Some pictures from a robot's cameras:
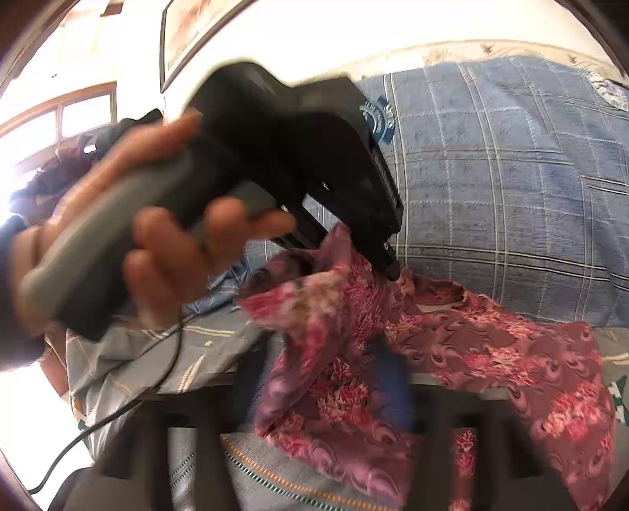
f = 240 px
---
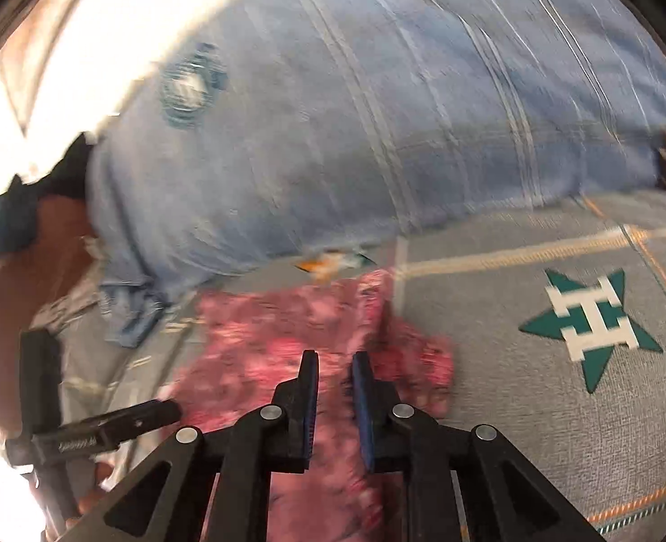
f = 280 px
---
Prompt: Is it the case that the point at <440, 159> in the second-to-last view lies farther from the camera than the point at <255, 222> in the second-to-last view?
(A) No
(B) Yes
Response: B

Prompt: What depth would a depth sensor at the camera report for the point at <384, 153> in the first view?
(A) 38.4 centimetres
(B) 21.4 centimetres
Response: A

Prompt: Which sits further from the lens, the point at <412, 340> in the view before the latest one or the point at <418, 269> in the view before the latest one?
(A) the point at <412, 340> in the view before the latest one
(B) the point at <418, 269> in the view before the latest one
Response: B

